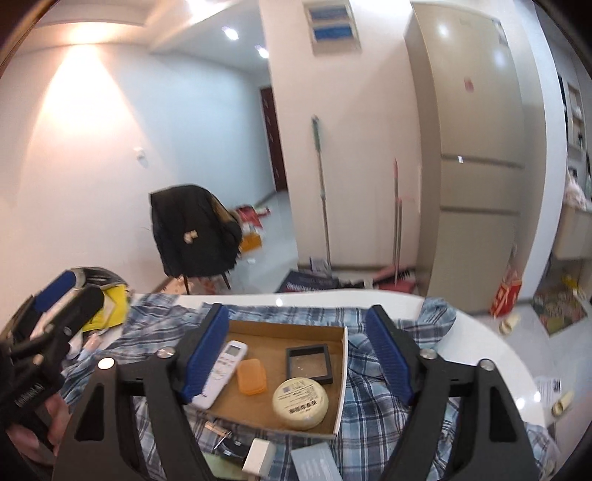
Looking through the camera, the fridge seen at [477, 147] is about 70.6 centimetres away.
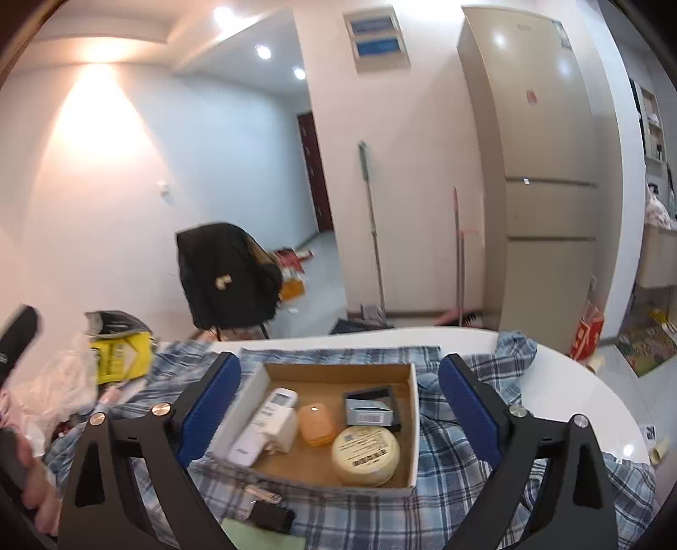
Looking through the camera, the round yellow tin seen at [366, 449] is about 22.6 centimetres away.
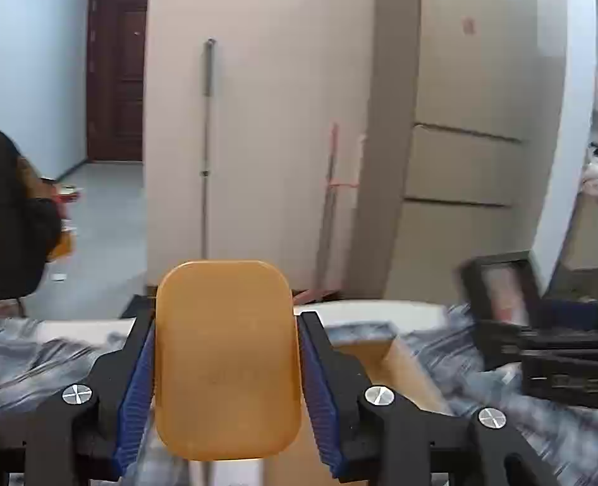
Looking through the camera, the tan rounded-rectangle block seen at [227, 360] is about 10.2 centimetres away.
